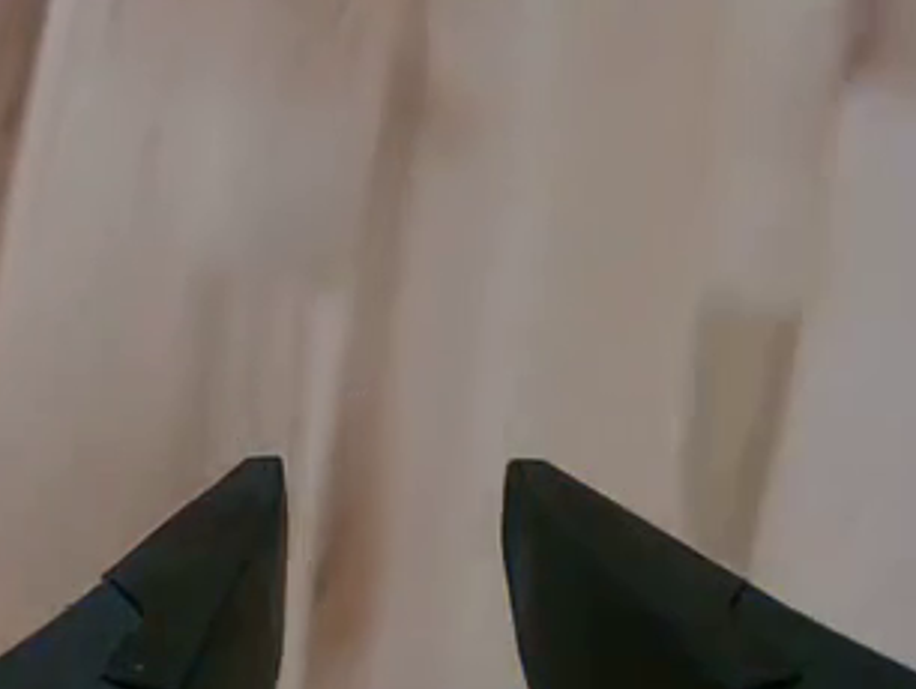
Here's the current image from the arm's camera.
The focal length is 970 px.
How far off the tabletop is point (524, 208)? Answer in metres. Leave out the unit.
0.000
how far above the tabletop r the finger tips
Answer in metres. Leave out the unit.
0.133
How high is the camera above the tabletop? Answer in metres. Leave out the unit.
0.241
